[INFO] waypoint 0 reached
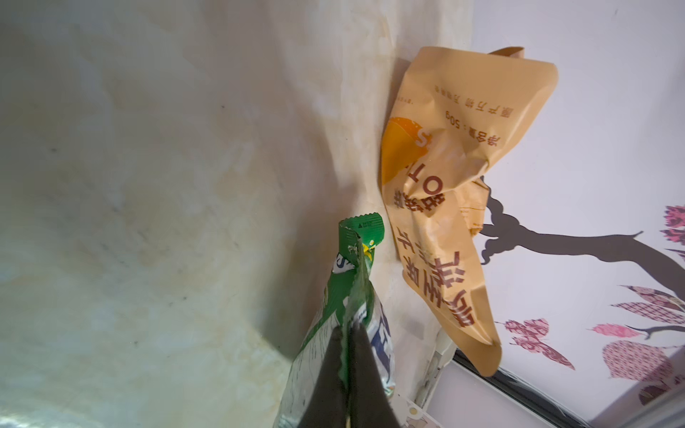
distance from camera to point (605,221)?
I'd estimate 39.1 cm.

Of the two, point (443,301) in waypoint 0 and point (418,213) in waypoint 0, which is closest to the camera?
Point (418,213) in waypoint 0 is nearer.

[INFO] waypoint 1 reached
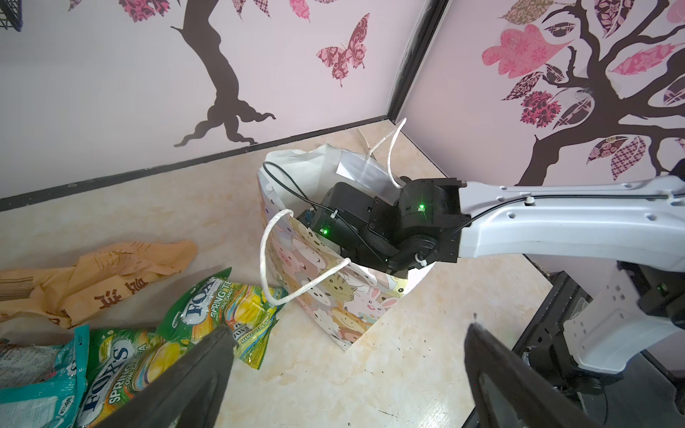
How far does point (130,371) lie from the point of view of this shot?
Somewhere near 31.6 cm.

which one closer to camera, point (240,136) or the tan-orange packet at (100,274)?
Pretty sure it's the tan-orange packet at (100,274).

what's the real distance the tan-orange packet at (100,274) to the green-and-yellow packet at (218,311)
It's about 17.1 cm.

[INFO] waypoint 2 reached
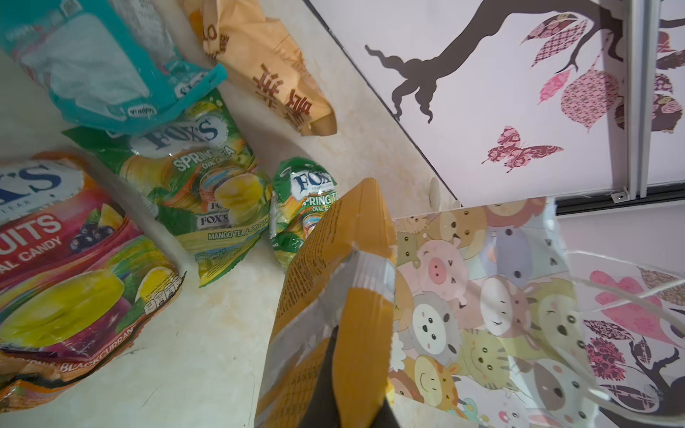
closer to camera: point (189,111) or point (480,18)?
point (189,111)

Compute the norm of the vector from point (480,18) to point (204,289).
They're about 60.0 cm apart.

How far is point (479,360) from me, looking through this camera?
Roughly 23.8 cm.

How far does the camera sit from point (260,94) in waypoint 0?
Close to 11.9 cm.

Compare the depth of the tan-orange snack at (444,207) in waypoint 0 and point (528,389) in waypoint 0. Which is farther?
Point (528,389) in waypoint 0 lies farther out.

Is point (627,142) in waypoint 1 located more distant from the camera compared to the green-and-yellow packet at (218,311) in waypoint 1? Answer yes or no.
Yes

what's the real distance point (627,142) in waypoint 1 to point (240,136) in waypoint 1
Looks like 89.9 cm.

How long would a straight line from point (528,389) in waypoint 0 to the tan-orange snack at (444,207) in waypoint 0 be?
roughly 99.0 cm

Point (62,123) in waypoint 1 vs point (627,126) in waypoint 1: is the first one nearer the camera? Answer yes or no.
Yes

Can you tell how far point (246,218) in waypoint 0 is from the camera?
Around 12.8 cm.

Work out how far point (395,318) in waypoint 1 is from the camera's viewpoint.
Its depth is about 48.4 cm.

